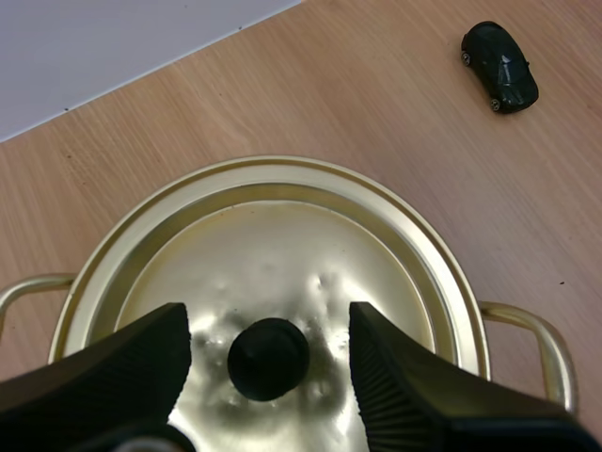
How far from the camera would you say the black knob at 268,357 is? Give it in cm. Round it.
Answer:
12 centimeters.
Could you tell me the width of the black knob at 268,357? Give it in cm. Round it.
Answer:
3 centimeters.
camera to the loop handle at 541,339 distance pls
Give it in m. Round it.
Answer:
0.13 meters.
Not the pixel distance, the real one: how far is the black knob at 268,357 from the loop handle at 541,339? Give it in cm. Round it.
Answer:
10 centimeters.
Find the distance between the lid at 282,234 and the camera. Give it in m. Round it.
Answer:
0.16 meters.
